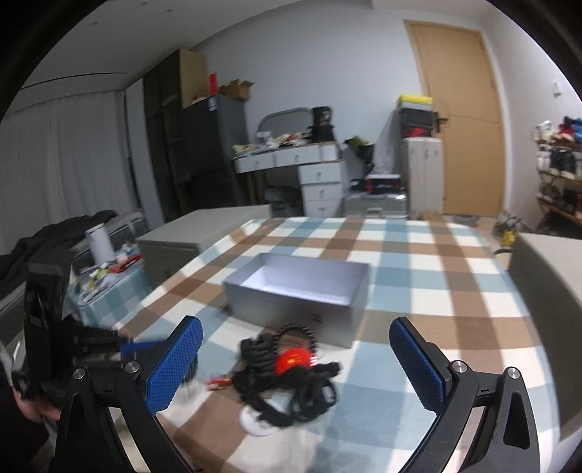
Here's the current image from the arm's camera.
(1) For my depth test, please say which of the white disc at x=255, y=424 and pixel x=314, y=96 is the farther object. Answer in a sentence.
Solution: Of the white disc at x=255, y=424 and pixel x=314, y=96, the more remote from the camera is pixel x=314, y=96.
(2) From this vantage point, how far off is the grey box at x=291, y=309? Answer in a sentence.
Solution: The range from the camera to the grey box at x=291, y=309 is 0.25 m.
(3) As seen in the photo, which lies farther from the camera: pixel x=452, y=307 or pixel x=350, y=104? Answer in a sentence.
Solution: Comparing pixel x=350, y=104 and pixel x=452, y=307, the more distant object is pixel x=350, y=104.
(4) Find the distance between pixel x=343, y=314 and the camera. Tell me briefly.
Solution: Measured from the camera, pixel x=343, y=314 is 0.22 m away.
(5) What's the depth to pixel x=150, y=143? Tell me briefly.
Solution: The depth of pixel x=150, y=143 is 2.16 m.
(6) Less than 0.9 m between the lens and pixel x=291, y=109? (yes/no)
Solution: no
